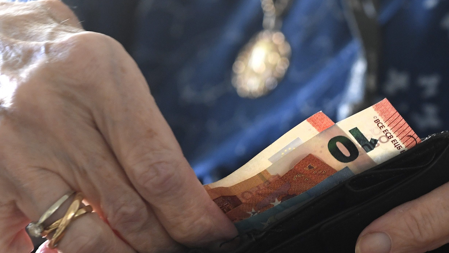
What's your best estimate of how long the gold jewelry located at <67, 219> is?
a: 23 mm
b: 11 mm
a: 23 mm
Judging from the image, how far is the gold jewelry located at <67, 219> from the euro banknote located at <311, 165>?
a: 194 mm
b: 92 mm
c: 406 mm
d: 851 mm
b: 92 mm
